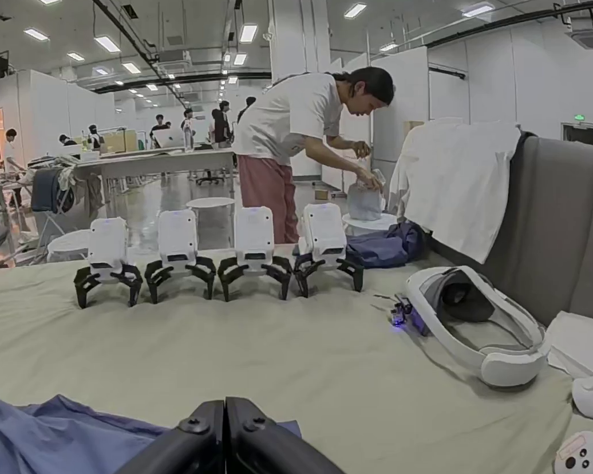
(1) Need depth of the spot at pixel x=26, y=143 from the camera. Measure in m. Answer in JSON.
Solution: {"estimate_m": 4.97}
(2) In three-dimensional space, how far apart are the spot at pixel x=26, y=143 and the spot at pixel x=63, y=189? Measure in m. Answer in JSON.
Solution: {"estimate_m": 5.31}
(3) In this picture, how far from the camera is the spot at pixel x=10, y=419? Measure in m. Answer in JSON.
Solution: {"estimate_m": 0.24}
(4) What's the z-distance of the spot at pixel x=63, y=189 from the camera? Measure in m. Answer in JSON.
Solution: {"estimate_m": 1.83}
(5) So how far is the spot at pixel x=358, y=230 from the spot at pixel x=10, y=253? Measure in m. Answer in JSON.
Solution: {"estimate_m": 2.75}
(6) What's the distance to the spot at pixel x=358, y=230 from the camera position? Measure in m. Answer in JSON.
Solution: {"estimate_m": 1.41}
